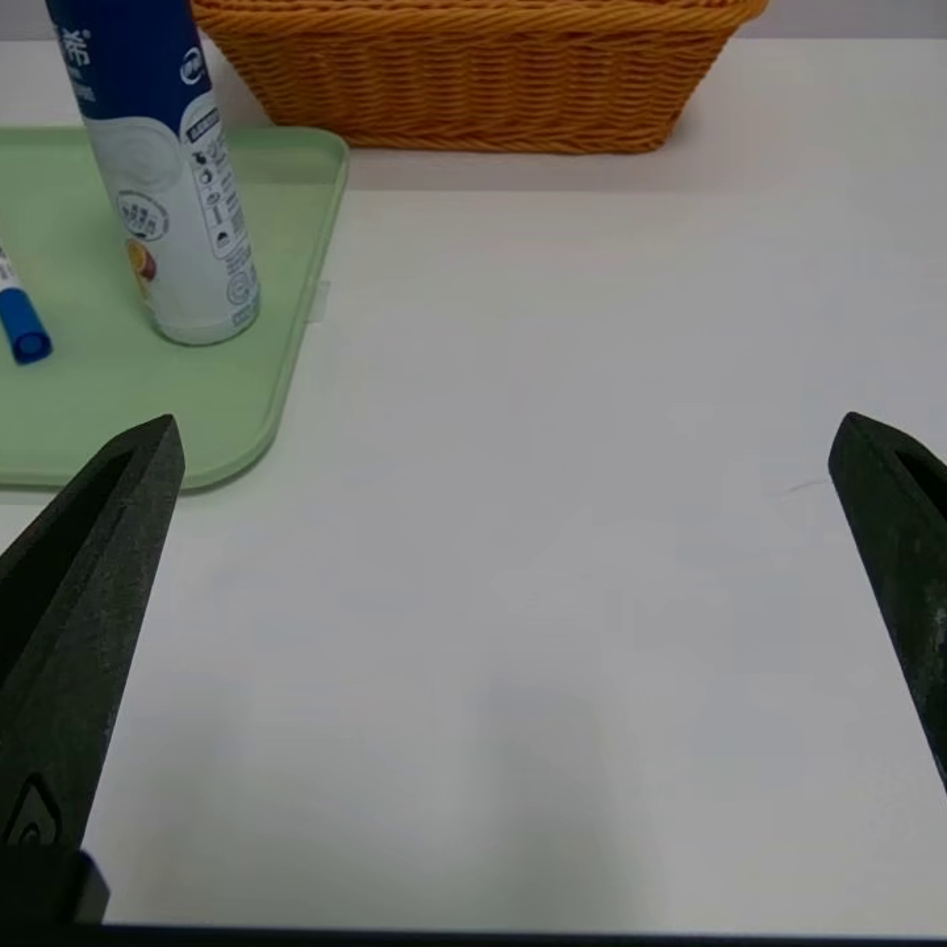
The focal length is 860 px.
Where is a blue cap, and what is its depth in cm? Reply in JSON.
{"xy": [29, 339], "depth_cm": 36.5}
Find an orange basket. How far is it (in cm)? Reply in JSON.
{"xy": [566, 76], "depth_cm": 42.8}
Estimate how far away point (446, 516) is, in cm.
30.5
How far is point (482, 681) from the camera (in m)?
0.261
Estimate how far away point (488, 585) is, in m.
0.285
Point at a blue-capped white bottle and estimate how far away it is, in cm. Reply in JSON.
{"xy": [128, 41], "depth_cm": 27.5}
